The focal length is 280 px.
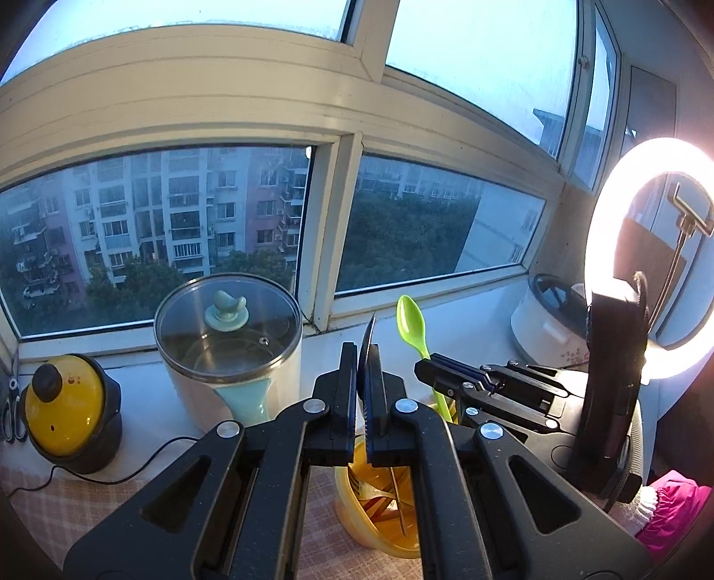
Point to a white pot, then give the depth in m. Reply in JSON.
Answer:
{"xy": [227, 352], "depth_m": 0.229}

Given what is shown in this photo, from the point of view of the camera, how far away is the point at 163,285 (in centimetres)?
35.6

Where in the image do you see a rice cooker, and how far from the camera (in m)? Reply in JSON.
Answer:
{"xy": [544, 321], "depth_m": 0.437}

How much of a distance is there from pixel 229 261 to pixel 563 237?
1.02 metres

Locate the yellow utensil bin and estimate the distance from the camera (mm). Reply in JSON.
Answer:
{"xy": [357, 503], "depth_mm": 146}

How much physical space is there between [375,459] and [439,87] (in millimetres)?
557

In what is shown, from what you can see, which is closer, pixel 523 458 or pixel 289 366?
pixel 523 458

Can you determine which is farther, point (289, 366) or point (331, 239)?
point (331, 239)

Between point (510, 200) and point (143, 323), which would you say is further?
point (510, 200)

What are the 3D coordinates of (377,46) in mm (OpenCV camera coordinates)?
(27, -310, 260)

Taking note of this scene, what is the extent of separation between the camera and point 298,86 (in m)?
0.25

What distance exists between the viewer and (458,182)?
21.44 inches

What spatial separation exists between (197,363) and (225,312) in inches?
2.53

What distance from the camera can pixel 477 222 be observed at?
26.17 inches

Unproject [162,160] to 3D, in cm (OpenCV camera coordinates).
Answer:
(-25.1, -15.8, 26.3)

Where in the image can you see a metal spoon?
(369, 332)

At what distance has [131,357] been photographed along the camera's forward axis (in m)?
0.32

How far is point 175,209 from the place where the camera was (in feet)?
1.02

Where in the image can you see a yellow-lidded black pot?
(67, 410)

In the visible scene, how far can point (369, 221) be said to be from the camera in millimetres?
485

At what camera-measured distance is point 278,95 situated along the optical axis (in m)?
0.24

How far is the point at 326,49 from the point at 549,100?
2.554 ft
